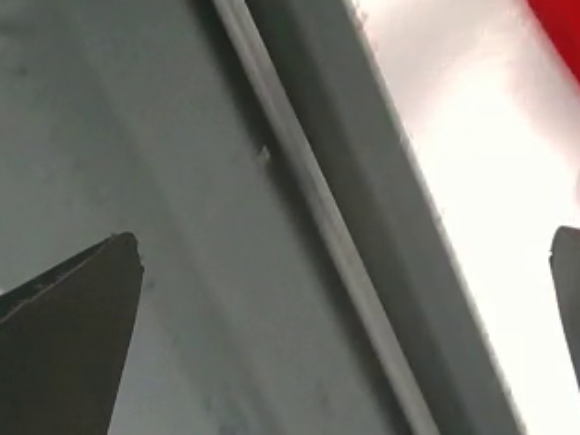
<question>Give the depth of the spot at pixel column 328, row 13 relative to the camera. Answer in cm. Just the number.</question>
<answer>16.1</answer>
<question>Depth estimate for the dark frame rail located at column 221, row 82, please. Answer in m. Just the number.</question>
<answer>0.182</answer>
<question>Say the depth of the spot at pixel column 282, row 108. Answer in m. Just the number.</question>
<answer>0.179</answer>
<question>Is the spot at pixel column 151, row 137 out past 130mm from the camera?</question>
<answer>yes</answer>
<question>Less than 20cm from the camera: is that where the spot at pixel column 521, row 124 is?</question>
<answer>yes</answer>
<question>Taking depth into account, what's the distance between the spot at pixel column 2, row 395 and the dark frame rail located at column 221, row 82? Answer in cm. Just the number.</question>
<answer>10.4</answer>
